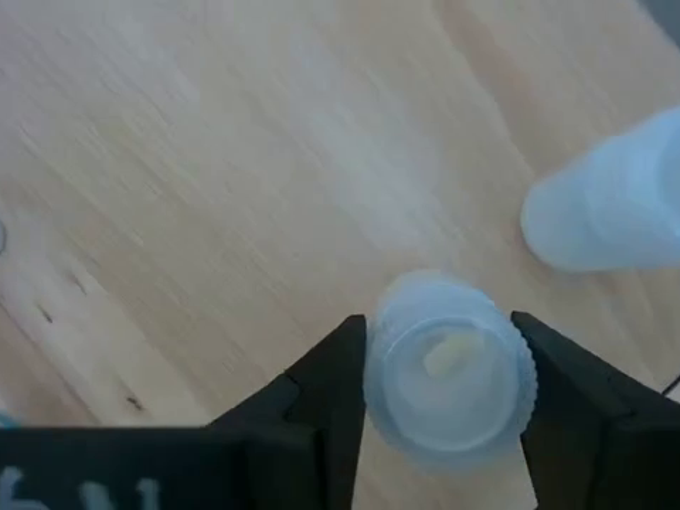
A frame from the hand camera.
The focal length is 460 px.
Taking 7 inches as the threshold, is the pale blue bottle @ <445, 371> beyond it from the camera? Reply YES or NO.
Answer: NO
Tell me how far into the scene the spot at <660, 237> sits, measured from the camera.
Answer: 3.4 inches
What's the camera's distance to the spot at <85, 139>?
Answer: 6.1 inches
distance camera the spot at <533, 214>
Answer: 5.3 inches
